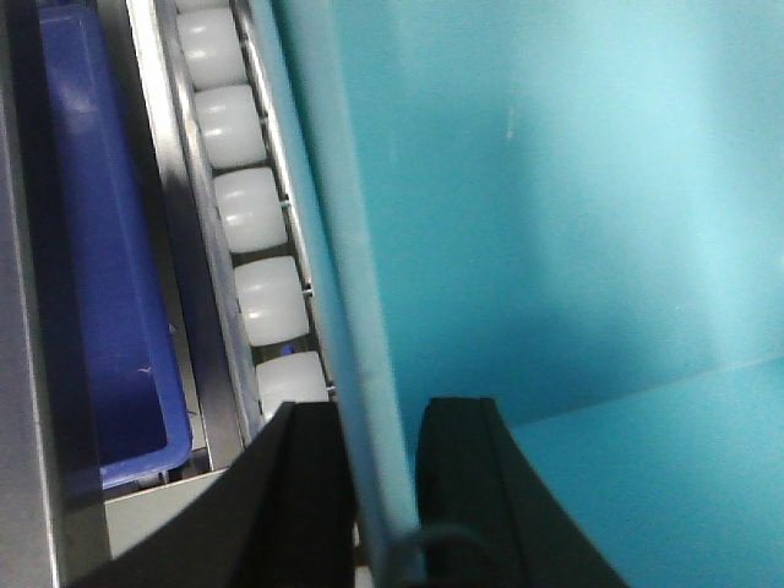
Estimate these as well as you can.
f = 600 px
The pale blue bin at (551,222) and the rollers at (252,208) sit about 4.6 inches from each other.
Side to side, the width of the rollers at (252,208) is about 0.9 inches.
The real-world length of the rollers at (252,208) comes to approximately 1.4 inches.
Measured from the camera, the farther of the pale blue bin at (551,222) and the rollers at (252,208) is the rollers.
